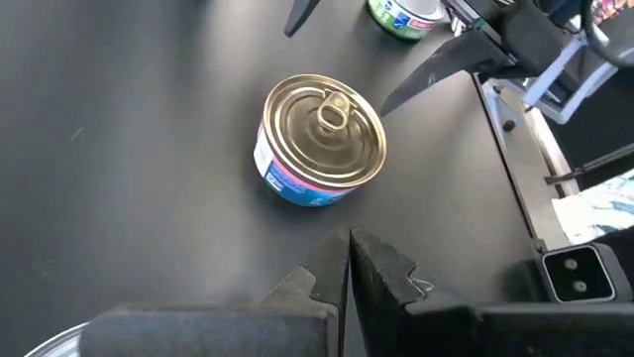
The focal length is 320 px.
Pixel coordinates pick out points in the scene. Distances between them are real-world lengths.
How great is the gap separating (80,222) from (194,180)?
6.3 cm

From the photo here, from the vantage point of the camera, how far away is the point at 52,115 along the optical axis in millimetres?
186

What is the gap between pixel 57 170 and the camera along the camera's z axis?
175mm

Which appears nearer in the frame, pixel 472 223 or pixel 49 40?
pixel 49 40

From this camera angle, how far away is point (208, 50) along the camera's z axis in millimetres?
257

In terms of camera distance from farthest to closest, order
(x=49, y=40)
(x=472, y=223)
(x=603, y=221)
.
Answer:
(x=603, y=221) > (x=472, y=223) > (x=49, y=40)

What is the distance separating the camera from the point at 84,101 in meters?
0.20

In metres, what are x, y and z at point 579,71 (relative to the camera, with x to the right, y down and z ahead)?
(1.026, -0.434, 1.256)

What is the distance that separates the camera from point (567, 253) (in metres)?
0.27

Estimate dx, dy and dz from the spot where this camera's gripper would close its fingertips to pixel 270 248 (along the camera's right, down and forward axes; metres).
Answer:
(-0.041, 0.023, 0.095)

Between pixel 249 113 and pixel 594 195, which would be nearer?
pixel 249 113

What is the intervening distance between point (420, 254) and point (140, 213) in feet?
0.64

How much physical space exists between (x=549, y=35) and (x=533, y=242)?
202mm

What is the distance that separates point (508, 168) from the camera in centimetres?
34.6

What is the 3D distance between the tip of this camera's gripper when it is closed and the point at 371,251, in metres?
0.03

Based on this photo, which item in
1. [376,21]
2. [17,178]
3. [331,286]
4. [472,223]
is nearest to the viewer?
[331,286]

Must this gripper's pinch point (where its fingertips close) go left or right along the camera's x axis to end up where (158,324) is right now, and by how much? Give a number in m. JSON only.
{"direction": "left", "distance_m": 0.028}

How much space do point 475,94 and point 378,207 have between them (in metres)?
0.23

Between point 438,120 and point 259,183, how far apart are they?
0.696 ft

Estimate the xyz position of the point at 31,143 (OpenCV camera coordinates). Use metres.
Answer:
(-0.159, -0.021, 0.175)

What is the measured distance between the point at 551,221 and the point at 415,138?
1794 millimetres

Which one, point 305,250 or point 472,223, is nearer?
point 305,250

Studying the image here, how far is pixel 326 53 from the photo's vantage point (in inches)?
12.35

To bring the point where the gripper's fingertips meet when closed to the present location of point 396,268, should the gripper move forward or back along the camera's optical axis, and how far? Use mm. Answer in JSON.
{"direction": "back", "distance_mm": 38}

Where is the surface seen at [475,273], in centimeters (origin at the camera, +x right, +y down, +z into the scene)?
(12.8, 7.5, 26.2)

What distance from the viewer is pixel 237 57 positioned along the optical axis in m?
0.27

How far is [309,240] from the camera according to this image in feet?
0.71
